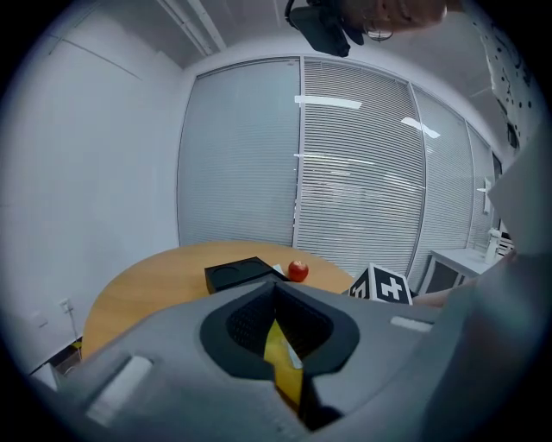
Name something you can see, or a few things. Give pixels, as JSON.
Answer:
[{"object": "container", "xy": [283, 369]}]

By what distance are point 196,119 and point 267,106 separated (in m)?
0.682

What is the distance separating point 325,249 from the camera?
93.0cm

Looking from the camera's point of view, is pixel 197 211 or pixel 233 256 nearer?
pixel 233 256

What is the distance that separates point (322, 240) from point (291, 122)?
2.983ft

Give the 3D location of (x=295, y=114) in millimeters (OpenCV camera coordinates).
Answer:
(141, -800, 815)

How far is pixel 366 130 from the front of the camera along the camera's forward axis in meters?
0.755

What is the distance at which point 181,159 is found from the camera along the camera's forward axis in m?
0.988

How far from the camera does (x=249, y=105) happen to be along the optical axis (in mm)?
844

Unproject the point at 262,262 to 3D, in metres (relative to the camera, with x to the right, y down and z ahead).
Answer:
(-0.053, 0.159, 0.478)

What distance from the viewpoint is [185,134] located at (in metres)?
0.949

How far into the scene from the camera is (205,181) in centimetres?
98.6

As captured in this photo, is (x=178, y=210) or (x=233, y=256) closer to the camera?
(x=233, y=256)

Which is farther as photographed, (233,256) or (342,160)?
(342,160)

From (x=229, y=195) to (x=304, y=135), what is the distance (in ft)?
2.347

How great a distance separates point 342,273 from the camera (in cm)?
56.1

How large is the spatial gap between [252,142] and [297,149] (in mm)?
343

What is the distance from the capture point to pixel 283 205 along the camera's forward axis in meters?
0.931
